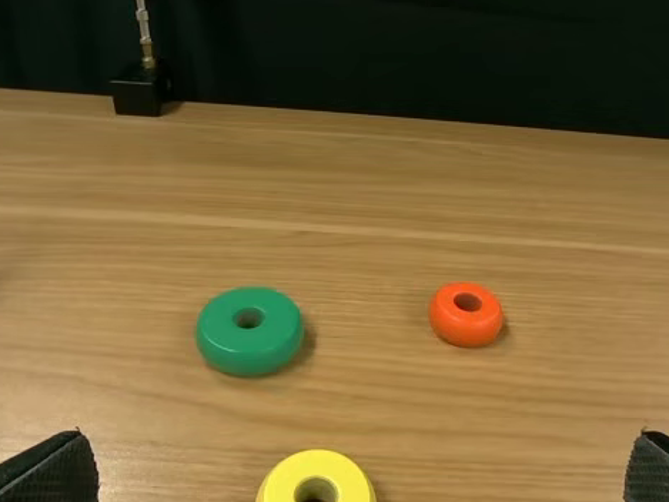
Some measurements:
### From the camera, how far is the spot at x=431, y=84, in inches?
The spot at x=431, y=84 has a depth from the camera of 27.4 in.

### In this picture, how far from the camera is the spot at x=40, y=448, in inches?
In camera coordinates, the spot at x=40, y=448 has a depth of 3.4 in.

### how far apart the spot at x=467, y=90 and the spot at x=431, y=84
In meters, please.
The distance of the spot at x=467, y=90 from the spot at x=431, y=84 is about 0.046 m.

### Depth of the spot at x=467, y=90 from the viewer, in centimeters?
Relative to the camera, the spot at x=467, y=90 sits at a depth of 69.5 cm.

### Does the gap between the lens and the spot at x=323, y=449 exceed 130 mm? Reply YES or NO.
YES

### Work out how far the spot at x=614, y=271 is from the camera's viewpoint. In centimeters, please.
The spot at x=614, y=271 has a depth from the camera of 39.2 cm.

